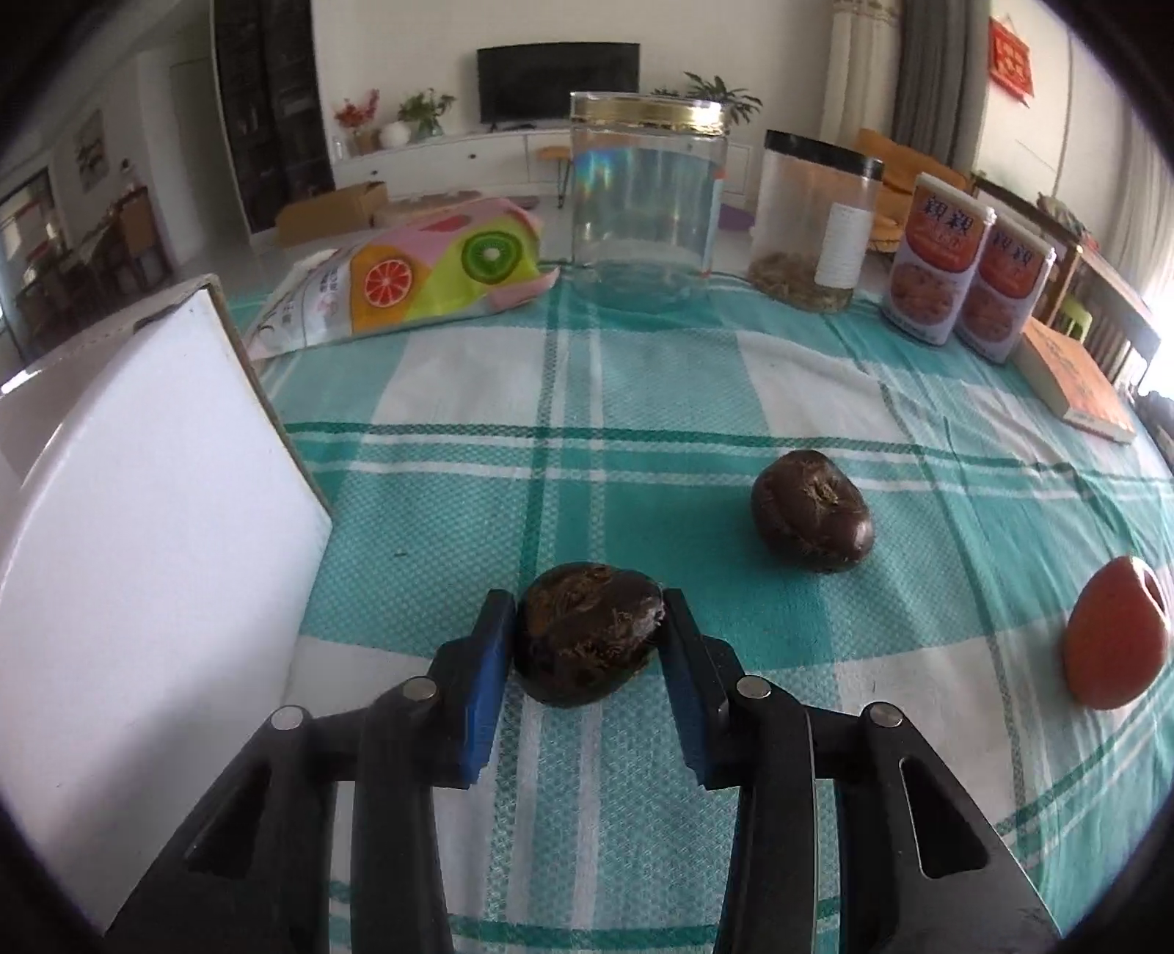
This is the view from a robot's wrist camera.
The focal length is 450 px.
Query: Tell me the distance from the viewpoint to the dark fruit near (588,621).
[1] 101 mm
[2] 166 mm
Result: 1
Query: Would a 60 mm slot accommodate the dark fruit near (588,621) widthwise?
[1] Yes
[2] No
Result: 1
